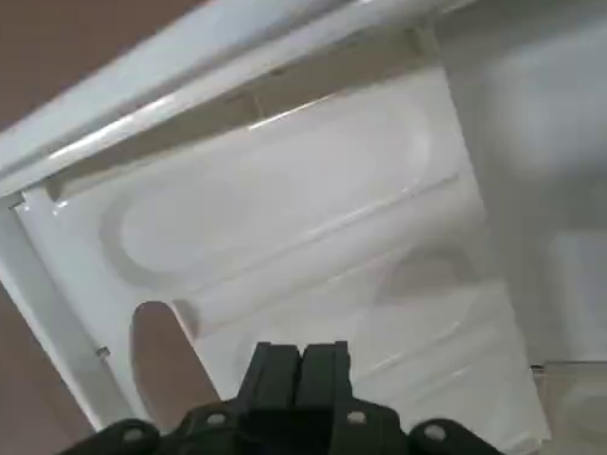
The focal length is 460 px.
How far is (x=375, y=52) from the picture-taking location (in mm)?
204

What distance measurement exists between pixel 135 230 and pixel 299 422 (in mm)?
135

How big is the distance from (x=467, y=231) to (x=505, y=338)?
68 millimetres

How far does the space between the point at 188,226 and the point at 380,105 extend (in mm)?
104

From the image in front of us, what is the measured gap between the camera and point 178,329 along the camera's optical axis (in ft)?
0.733

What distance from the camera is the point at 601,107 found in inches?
9.63

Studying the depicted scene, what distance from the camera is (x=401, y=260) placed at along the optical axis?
0.227m

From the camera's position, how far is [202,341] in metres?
0.223

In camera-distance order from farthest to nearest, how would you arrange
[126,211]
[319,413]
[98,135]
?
[126,211]
[98,135]
[319,413]

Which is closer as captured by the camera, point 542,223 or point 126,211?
point 126,211

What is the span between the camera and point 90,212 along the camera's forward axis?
8.11 inches

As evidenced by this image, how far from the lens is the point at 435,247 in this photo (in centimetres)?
22.9

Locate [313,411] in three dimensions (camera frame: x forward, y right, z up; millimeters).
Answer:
(107, 2, -42)

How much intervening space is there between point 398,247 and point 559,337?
171 mm

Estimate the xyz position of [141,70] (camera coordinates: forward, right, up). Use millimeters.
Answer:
(136, -47, 46)

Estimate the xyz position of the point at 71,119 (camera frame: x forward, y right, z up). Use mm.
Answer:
(150, -73, 34)

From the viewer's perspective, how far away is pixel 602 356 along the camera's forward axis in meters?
0.301

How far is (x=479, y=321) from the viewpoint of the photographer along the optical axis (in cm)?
24.2

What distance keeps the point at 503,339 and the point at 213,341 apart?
154 millimetres

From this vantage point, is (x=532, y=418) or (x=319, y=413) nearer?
(x=319, y=413)

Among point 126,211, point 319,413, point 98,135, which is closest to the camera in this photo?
point 319,413

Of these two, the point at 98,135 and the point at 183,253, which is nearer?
the point at 98,135

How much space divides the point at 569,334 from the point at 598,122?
146mm
